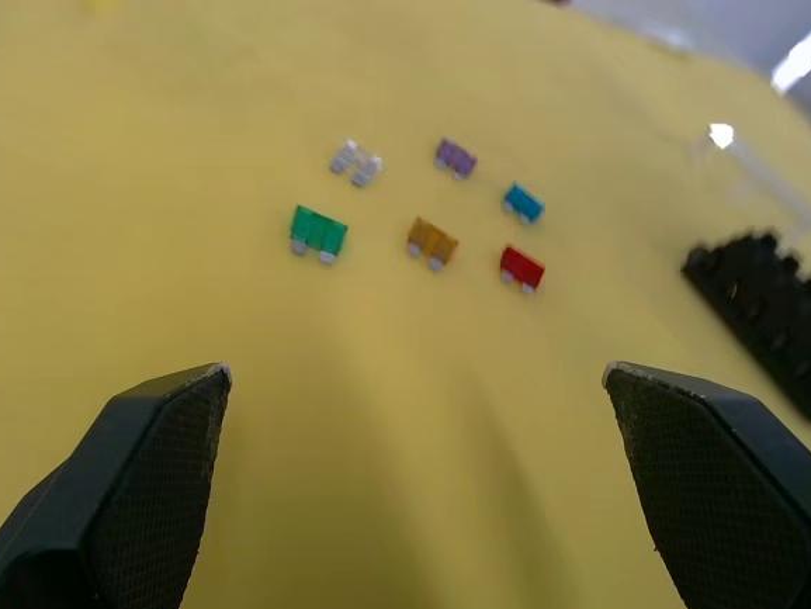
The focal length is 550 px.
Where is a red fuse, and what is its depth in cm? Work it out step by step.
Location: (522, 269)
Edges: (501, 259), (540, 281)
Size in pixels = √((540 - 501)² + (281 - 259)²) = 45 px
Actual size ≈ 1.9 cm
Depth = focal length × actual size / size in pixels = 550 × 1.9 / 45 = 23.2 cm
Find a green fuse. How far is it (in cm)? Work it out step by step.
Location: (318, 234)
Edges: (290, 226), (343, 245)
Size in pixels = √((343 - 290)² + (245 - 226)²) = 56 px
Actual size ≈ 1.9 cm
Depth = focal length × actual size / size in pixels = 550 × 1.9 / 56 = 18.7 cm
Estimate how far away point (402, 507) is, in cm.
14.1
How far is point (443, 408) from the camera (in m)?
0.166
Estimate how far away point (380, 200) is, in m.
0.221
